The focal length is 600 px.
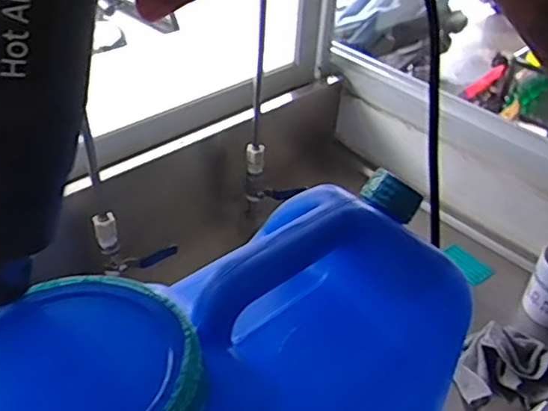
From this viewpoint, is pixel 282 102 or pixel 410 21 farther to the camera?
pixel 410 21

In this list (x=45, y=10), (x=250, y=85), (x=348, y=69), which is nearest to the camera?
(x=45, y=10)

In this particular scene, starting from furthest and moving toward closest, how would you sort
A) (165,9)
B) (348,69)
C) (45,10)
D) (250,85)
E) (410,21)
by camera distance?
1. (410,21)
2. (348,69)
3. (250,85)
4. (165,9)
5. (45,10)

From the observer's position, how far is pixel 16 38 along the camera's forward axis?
204 mm

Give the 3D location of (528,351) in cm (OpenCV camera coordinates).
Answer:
(33.1, 19.0, 77.4)

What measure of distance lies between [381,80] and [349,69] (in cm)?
7.2

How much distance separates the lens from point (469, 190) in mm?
967

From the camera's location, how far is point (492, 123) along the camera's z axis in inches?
36.42

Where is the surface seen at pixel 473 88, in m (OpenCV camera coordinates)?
(0.724, -0.424, 2.163)

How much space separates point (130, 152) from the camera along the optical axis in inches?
33.92

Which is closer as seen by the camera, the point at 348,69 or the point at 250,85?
the point at 250,85

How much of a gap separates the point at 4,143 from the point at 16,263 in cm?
7.3

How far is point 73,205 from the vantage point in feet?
2.498

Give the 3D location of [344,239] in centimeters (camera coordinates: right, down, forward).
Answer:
(4.5, 2.2, 38.0)

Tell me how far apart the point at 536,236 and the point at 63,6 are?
0.848 meters

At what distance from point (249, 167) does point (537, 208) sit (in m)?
0.439

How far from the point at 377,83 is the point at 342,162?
171mm

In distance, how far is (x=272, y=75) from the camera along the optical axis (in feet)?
3.572

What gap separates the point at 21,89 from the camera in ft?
0.714

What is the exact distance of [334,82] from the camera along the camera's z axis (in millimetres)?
1091

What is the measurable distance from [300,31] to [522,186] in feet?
1.448

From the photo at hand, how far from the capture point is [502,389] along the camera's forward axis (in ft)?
2.449

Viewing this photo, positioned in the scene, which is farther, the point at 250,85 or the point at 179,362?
the point at 250,85
